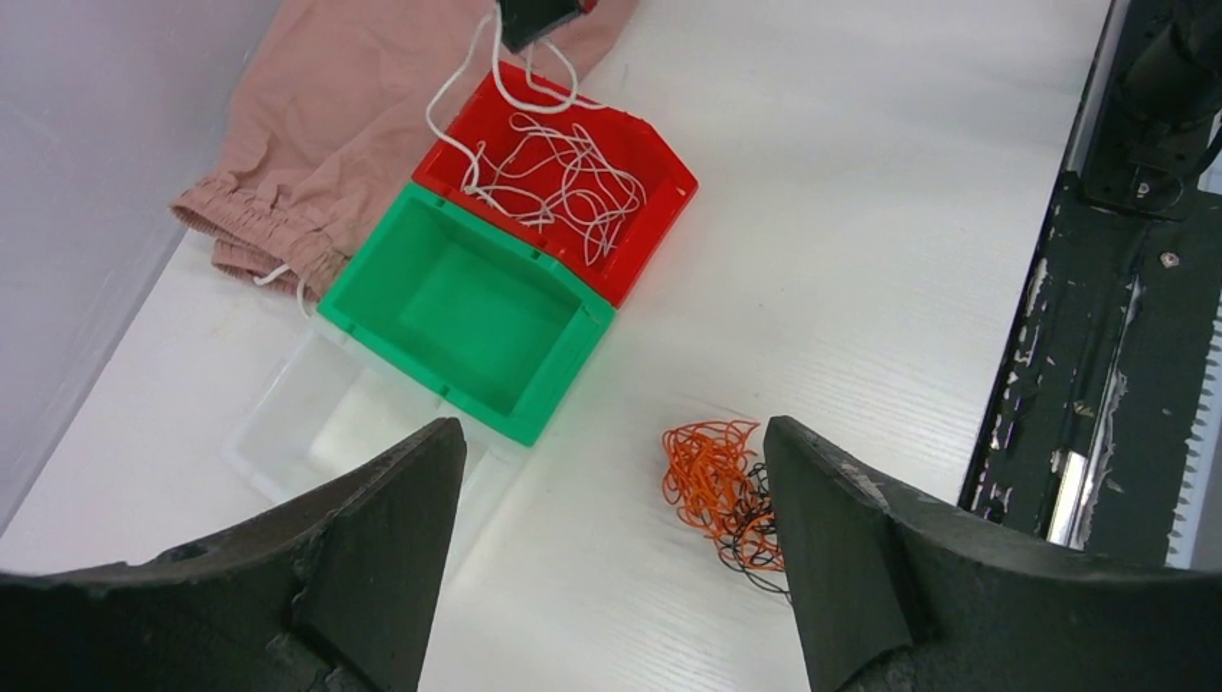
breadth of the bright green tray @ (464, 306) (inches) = 4.6
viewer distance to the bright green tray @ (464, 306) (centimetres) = 52.0
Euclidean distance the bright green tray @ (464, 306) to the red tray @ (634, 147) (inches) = 7.4
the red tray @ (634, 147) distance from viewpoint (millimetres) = 480
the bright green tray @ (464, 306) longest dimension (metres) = 0.185
